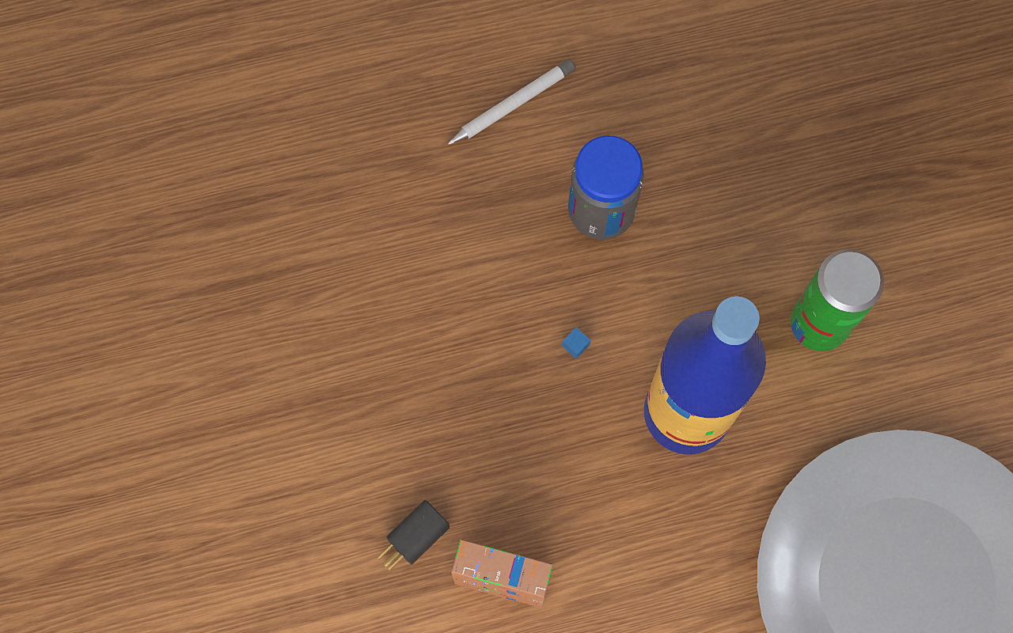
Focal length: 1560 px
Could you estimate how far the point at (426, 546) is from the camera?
Somewhere near 1.30 m.
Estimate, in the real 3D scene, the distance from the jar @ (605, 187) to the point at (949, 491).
Somewhere around 0.39 m.
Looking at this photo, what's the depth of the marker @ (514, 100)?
That's 1.42 m.
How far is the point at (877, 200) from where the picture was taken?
Looks like 1.41 m.
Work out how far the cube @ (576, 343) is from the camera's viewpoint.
Roughly 1.35 m from the viewpoint.
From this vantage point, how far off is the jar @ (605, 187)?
Looks like 1.29 m.
